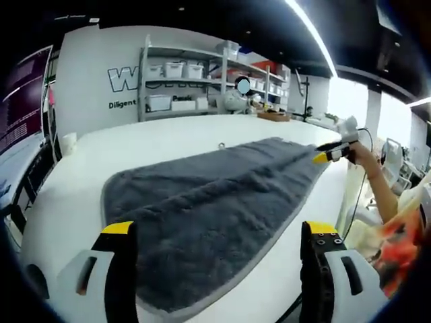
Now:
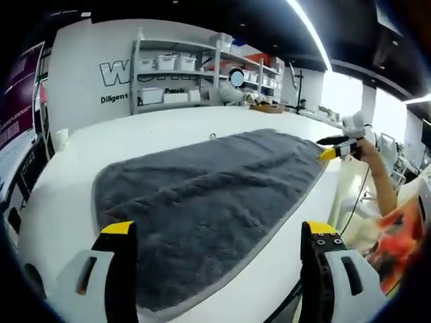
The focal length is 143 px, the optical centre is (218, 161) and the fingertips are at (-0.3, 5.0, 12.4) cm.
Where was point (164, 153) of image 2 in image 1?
[174, 161]
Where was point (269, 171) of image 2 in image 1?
[272, 177]
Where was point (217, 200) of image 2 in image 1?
[225, 206]
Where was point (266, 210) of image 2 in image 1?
[271, 215]
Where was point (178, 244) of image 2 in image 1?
[190, 249]
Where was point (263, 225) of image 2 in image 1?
[268, 228]
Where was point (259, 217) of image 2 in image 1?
[264, 220]
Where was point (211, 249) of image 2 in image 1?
[222, 252]
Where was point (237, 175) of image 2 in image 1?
[242, 182]
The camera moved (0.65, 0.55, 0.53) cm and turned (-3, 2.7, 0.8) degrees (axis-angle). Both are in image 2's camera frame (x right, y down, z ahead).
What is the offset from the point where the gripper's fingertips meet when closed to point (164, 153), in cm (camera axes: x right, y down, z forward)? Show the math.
Match in image 1: (174, 161)
Lens distortion: small
With the camera's turn undone = (174, 161) rotated by (3, -2.7, -0.8) degrees = (166, 154)
Shift in x = 166 - 164 = 2 px, too small to triangulate
Estimated depth: about 33.9 cm
Right of the camera: about -13.3 cm
Down from the camera: about -2.1 cm
From the fingertips = (right, down, depth) - fingertips = (-13.3, -2.1, 33.9) - (-0.3, 5.0, 12.4) = (-13.0, -7.1, 21.5) cm
Is that point where the fingertips would close? no
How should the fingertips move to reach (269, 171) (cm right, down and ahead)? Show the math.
Match in image 1: (272, 177)
Lens distortion: small
With the camera's turn undone = (272, 177) rotated by (3, -2.7, -0.8) degrees = (264, 169)
Shift in x = 264 - 269 = -5 px, too small to triangulate
Estimated depth: about 29.5 cm
Right of the camera: about 11.0 cm
Down from the camera: about 2.1 cm
From the fingertips = (right, down, depth) - fingertips = (11.0, 2.1, 29.5) - (-0.3, 5.0, 12.4) = (11.3, -2.9, 17.1) cm
Is that point where the fingertips would close? no
